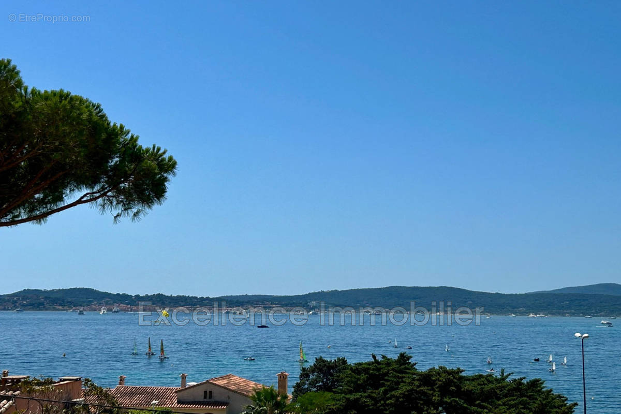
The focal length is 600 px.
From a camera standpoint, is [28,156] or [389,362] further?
[389,362]

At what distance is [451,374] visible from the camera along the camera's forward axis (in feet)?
84.7

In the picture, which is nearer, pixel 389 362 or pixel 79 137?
pixel 79 137

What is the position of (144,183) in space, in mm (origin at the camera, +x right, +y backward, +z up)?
(-3658, -13141, 519)

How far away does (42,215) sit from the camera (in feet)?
40.9

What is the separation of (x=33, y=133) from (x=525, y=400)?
2188 centimetres

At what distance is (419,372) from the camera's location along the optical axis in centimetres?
2673

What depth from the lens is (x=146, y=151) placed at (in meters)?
13.2

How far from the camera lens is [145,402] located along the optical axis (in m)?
39.1

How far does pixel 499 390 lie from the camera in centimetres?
2633

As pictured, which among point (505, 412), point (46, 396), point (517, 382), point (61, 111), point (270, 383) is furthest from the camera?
point (270, 383)

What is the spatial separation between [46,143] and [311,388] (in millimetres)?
34930

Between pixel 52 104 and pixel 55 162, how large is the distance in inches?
54.3

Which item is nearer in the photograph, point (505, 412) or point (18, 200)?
point (18, 200)

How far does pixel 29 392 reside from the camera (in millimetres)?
13211

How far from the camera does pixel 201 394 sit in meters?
37.1

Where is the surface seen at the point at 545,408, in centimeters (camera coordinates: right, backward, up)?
(959, -2430, -822)

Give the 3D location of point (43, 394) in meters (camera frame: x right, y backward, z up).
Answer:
(-6.13, -13.67, -4.29)

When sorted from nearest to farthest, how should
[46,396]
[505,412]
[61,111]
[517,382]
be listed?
[61,111], [46,396], [505,412], [517,382]

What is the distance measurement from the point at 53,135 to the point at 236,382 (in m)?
31.6

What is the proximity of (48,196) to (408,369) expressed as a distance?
65.9 feet

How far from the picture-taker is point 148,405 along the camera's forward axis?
1513 inches

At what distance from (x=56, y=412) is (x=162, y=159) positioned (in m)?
5.90
